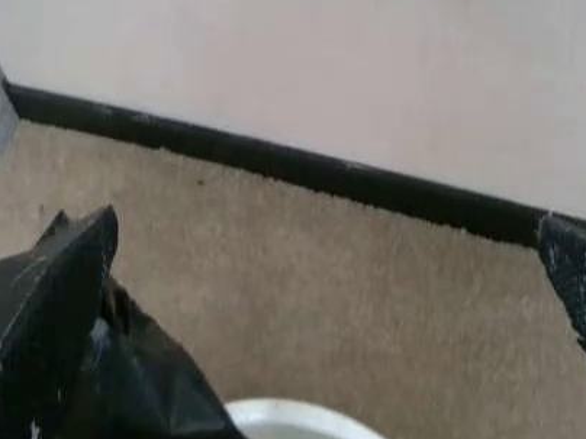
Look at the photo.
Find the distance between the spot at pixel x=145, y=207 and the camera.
Its depth is about 66 cm.
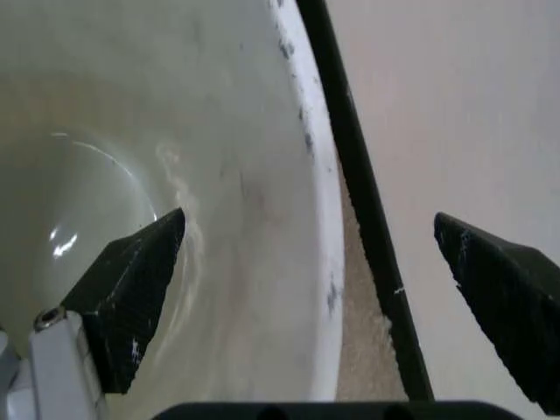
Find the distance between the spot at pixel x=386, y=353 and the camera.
Its depth is about 46 cm.
